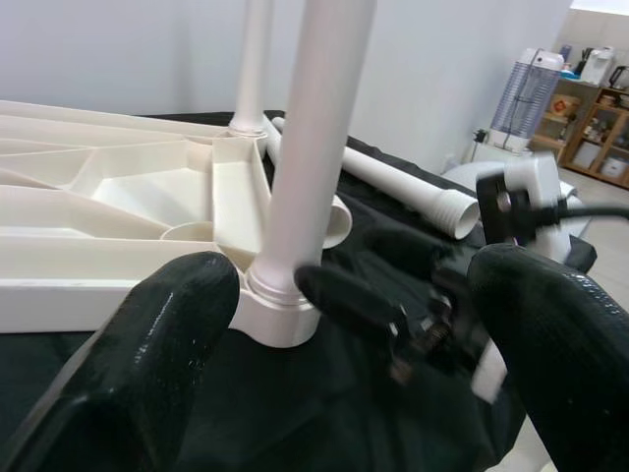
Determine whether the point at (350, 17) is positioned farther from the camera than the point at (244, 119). No
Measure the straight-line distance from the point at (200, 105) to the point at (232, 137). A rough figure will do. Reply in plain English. 22 cm or so.
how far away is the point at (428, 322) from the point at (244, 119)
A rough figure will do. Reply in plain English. It's about 30 cm.
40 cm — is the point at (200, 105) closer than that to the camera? No
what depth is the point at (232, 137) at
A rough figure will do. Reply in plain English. Its depth is about 41 cm.
